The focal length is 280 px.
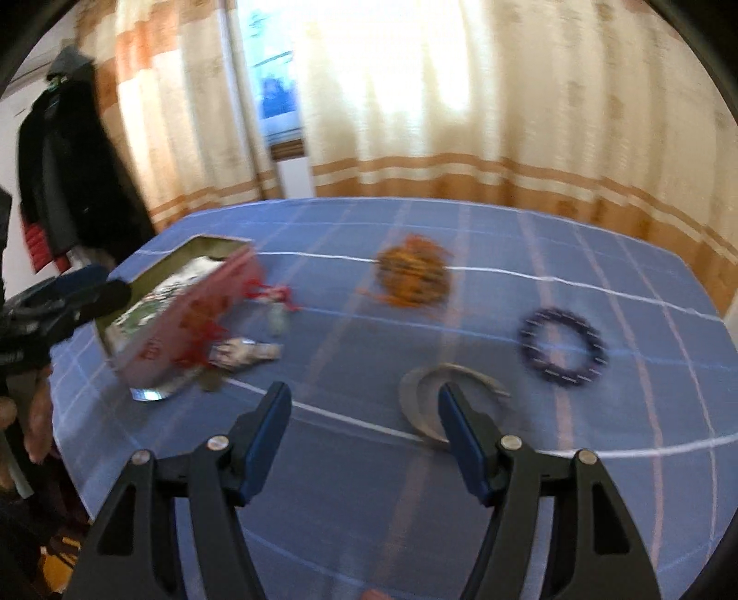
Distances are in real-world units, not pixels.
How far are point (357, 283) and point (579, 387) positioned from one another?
8.60 inches

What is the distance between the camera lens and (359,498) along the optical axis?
0.129 m

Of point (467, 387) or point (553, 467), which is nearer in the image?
point (553, 467)

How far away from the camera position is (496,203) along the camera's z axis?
66.3 centimetres

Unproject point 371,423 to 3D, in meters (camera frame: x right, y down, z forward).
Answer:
(0.007, 0.066, 0.165)

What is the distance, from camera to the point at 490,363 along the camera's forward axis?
0.607 ft

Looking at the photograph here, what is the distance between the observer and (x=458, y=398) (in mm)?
96

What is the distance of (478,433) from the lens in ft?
0.251

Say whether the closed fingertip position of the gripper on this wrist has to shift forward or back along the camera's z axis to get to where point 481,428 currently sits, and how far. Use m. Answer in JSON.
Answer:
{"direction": "back", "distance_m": 0.051}

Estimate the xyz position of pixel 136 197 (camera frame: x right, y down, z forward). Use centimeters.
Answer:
(-97.8, -51.6, 86.9)

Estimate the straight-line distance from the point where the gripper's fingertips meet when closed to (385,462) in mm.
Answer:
51

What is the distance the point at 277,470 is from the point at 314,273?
0.209m

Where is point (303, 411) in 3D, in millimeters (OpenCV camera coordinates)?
(-37, 64, 177)

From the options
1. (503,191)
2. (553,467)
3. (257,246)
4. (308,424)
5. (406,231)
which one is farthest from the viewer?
(503,191)

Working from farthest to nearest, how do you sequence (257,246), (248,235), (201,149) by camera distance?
(201,149) > (248,235) > (257,246)

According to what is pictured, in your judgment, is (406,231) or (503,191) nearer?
(406,231)

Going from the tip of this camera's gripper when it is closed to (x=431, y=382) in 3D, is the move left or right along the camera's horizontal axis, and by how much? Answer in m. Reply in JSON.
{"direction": "right", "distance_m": 0.047}

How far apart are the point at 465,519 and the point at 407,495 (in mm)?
35

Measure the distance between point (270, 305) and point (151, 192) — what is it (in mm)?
1165

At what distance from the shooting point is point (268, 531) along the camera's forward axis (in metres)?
0.116

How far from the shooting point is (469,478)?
0.230 ft

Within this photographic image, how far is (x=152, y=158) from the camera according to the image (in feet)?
2.663

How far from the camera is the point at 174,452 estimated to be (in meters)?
0.154

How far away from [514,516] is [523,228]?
0.380 m

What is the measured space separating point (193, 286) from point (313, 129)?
0.667 metres

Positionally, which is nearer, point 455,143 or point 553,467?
point 553,467

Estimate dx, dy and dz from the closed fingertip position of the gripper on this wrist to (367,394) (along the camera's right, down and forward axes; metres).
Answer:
(0.004, 0.015, 0.052)
